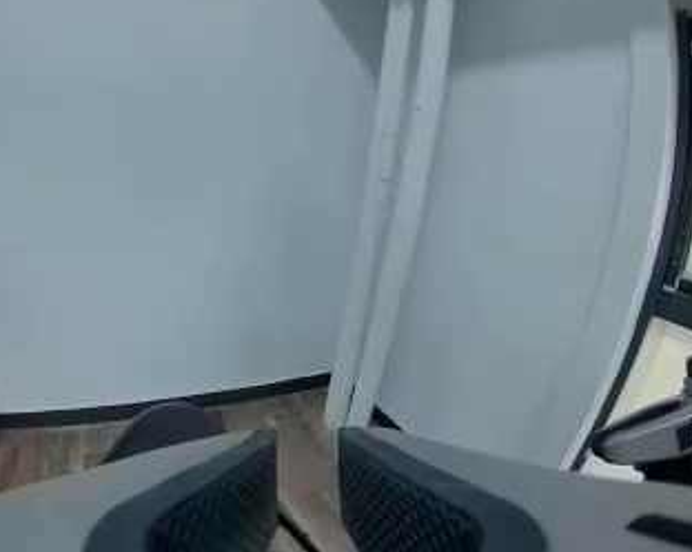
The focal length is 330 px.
The distance between the camera and the point at (316, 165) comes out to 1380 mm.
The distance between the camera and the point at (238, 142) comes out to 1169 mm.
The distance between the camera and the point at (548, 247) comes out to 918 mm.
The distance between the camera and the point at (464, 300) comes out to 1165 mm.
The distance between the camera and the point at (12, 397) comes out to 907 mm.
The distance between the camera and the point at (353, 193) comes out to 1530 mm.
The distance between the camera and the point at (562, 202) comes out to 877 mm.
